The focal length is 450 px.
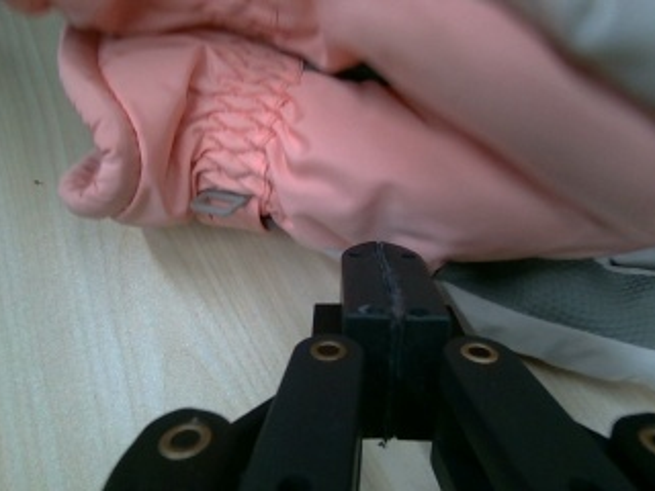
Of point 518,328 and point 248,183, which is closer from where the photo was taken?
point 518,328

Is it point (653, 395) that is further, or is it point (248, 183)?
point (248, 183)

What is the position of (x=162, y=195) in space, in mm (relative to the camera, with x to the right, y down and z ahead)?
(-46, -14, 125)

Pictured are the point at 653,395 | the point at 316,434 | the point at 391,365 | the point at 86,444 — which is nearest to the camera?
the point at 316,434

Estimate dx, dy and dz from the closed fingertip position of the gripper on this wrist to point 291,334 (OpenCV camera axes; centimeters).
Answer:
(-2.0, 1.7, 1.4)

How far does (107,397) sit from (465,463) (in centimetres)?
10.1

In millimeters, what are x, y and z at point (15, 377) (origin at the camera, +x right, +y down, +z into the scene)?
(-90, 38, 127)

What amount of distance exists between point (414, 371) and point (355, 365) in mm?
14

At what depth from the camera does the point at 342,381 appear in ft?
0.206

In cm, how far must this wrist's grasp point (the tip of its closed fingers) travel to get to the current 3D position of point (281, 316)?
3.1

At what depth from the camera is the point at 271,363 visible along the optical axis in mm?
123

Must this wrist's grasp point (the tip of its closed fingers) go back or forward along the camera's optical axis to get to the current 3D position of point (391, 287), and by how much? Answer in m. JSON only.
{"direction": "back", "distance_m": 0.030}

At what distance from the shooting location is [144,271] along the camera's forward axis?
0.455 ft

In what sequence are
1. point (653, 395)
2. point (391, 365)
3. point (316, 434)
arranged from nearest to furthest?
point (316, 434), point (391, 365), point (653, 395)

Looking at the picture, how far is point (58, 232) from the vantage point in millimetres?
147

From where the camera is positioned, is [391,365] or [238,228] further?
[238,228]

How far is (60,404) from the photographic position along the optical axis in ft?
0.404

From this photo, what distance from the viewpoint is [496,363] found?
0.066 m

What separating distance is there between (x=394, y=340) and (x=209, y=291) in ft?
0.249

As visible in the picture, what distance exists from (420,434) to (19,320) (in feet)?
0.409

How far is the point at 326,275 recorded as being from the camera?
0.432 ft

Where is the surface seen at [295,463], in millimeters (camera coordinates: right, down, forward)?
(-4, 24, 50)

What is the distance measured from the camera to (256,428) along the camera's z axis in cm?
6.5

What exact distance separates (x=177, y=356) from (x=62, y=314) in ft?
0.132

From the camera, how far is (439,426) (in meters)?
0.075

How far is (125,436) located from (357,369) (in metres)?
0.085

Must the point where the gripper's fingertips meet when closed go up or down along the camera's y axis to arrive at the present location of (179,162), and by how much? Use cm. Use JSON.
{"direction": "up", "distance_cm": 3.2}
